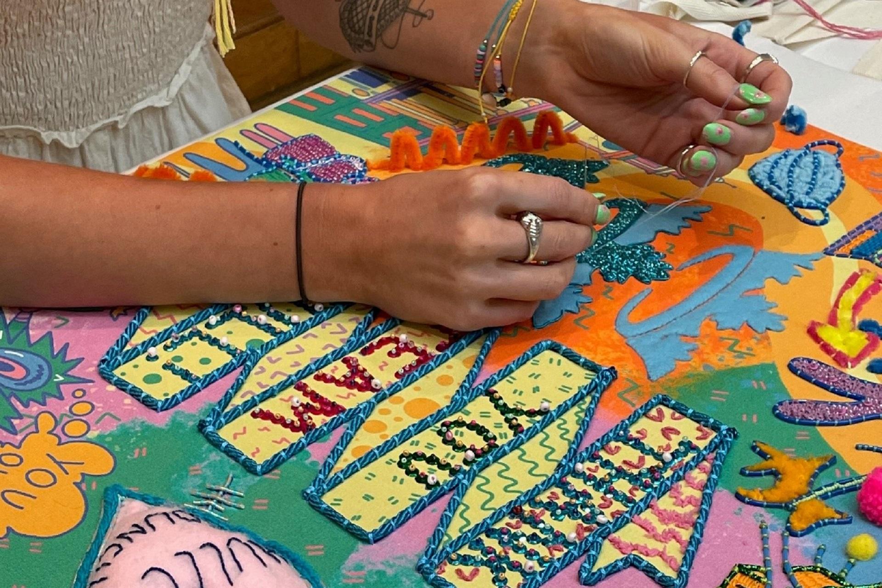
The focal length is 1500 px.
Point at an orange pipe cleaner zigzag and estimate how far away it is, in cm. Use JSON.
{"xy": [472, 144], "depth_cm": 85.3}
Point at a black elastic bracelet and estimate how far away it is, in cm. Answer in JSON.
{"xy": [299, 240], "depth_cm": 73.4}
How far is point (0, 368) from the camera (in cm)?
70.2
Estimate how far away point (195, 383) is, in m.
0.699
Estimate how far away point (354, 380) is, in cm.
70.5
